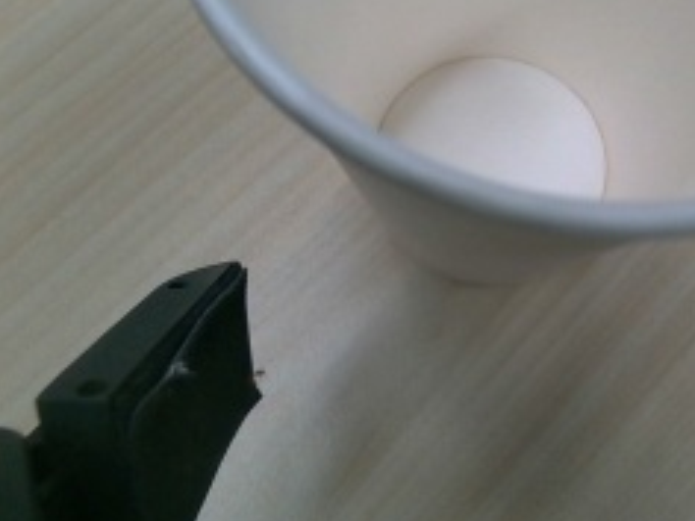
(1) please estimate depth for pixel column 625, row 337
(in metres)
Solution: 0.152 metres
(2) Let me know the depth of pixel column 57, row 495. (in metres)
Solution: 0.068 metres
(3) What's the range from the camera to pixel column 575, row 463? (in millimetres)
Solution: 148 millimetres
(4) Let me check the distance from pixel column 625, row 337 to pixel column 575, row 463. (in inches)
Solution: 1.3 inches
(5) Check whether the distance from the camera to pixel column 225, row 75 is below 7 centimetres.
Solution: nope
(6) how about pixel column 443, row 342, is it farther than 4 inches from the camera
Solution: yep
